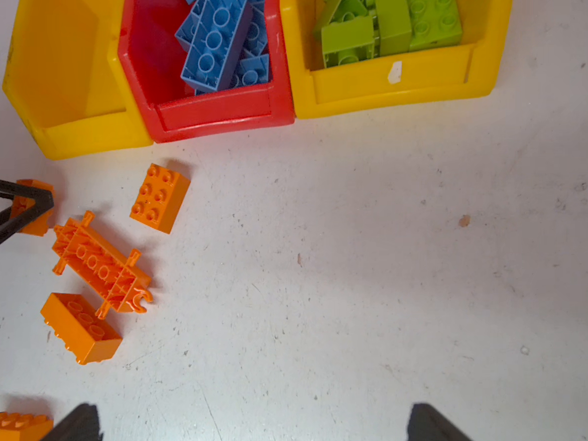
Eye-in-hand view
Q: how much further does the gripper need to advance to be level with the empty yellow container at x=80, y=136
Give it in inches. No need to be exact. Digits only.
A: 10
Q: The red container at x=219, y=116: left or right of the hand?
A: left
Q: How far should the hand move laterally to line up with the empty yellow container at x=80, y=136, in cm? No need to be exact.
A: 15 to the left
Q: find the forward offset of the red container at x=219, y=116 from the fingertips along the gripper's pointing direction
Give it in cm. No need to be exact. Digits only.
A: 20
